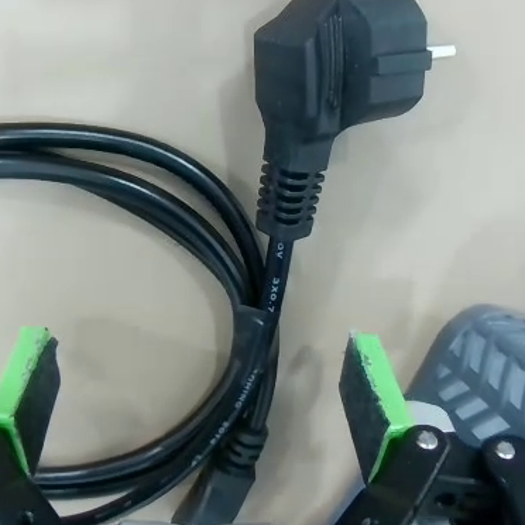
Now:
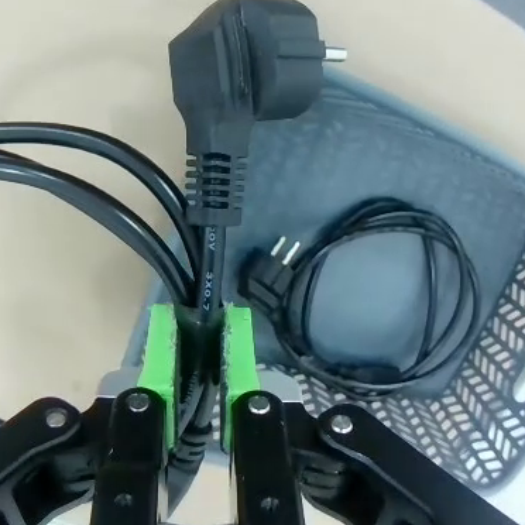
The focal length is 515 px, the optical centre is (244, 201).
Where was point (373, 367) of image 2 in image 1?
out of view
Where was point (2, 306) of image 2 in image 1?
out of view
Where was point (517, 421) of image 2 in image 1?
out of view
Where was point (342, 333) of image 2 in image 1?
out of view
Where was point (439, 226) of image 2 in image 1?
out of view
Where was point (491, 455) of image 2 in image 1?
out of view
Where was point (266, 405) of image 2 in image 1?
on the gripper
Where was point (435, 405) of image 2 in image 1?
out of view
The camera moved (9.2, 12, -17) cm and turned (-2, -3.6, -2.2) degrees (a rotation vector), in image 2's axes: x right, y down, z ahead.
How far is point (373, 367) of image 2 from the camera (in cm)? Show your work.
In image 1: out of view, so can't triangulate
Estimated depth ≈ 39.8 cm
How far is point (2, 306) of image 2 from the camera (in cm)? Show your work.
In image 1: out of view, so can't triangulate
Estimated depth ≈ 36.6 cm
